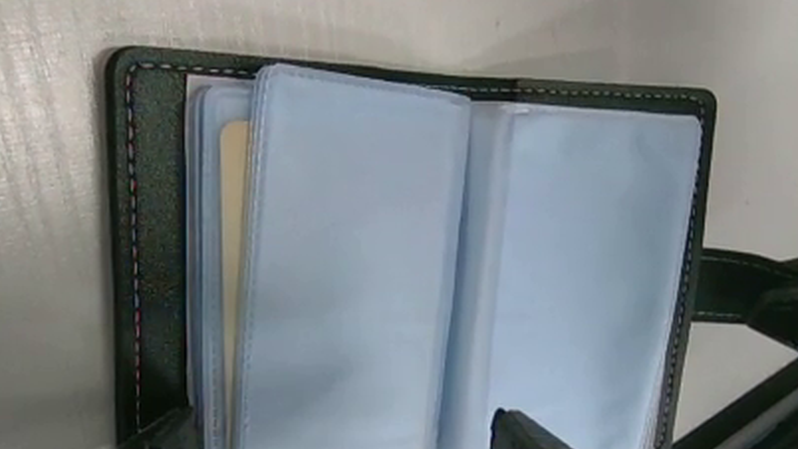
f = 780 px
The gap between the jaw tips and the tan credit card is about 57 mm.
